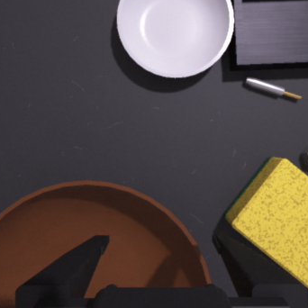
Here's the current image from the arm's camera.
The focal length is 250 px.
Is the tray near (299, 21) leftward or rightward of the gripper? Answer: right
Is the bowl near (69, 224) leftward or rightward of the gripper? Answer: left
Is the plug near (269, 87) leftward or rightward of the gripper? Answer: right
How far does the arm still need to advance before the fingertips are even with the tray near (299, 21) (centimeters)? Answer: 7.5
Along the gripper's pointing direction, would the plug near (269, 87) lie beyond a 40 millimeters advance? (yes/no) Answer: Yes.
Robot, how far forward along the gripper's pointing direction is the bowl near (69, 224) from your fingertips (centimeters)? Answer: 6.3
